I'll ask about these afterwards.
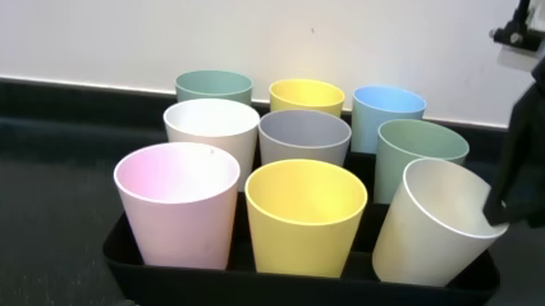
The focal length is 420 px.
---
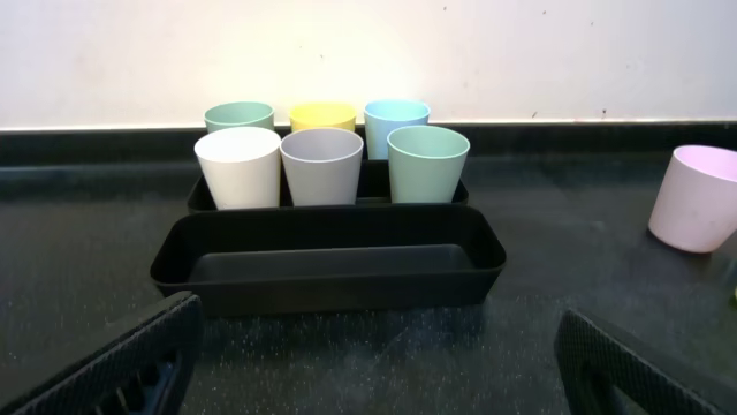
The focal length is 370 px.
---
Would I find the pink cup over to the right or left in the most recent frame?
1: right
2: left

1

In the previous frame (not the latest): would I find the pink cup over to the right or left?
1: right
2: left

2

